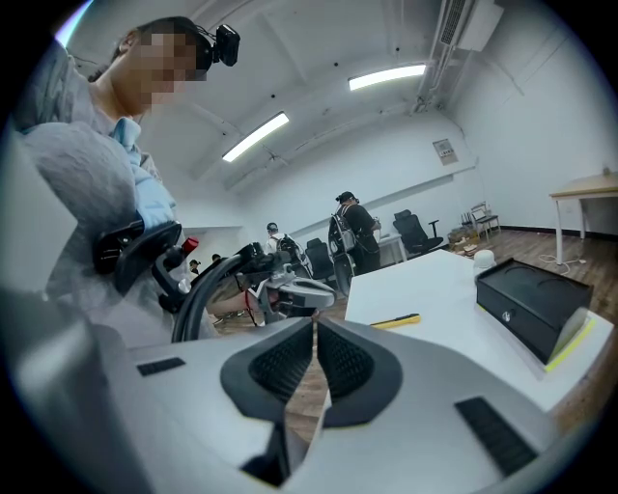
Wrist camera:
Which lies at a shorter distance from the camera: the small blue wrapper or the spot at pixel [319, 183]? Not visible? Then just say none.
none
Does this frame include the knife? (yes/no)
Yes.
